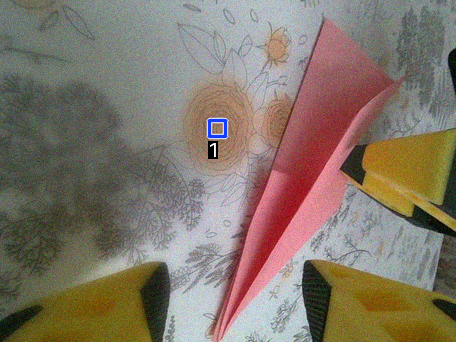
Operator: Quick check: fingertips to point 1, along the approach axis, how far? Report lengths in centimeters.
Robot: 5.1
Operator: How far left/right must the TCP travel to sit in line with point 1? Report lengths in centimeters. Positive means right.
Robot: -0.8
